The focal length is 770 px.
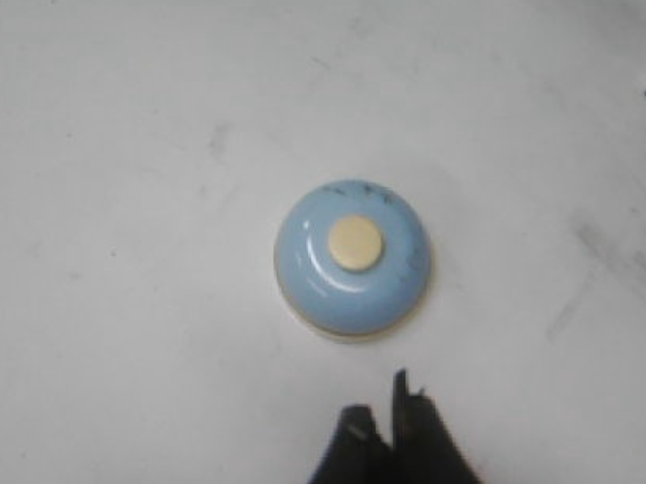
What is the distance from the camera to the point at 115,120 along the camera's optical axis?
322 millimetres

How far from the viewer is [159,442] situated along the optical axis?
298mm

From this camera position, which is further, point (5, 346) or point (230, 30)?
point (230, 30)

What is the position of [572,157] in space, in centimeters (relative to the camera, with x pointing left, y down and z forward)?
(-10.4, -3.5, 31.6)

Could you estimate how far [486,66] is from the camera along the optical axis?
1.065 feet

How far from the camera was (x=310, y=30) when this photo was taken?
1.079 ft

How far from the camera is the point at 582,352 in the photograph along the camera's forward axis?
30.2 cm

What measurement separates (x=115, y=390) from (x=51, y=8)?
0.16 m

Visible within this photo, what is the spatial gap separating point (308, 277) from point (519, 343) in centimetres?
9.1

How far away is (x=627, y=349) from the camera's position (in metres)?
0.30

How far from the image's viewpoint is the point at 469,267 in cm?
30.9

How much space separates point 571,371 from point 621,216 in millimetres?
68

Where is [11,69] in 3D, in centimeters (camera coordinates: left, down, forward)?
(12.6, -7.0, 32.7)

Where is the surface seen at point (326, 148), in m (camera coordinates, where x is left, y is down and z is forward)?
(-0.001, -0.038, 0.319)

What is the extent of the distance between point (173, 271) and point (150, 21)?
106 mm

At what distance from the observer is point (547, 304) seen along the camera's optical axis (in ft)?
1.00

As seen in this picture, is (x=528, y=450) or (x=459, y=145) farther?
(x=459, y=145)

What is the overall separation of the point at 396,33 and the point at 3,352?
20.2 centimetres

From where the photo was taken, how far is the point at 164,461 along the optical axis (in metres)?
0.30

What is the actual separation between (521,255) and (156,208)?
14.8 cm

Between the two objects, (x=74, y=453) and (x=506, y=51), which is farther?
(x=506, y=51)
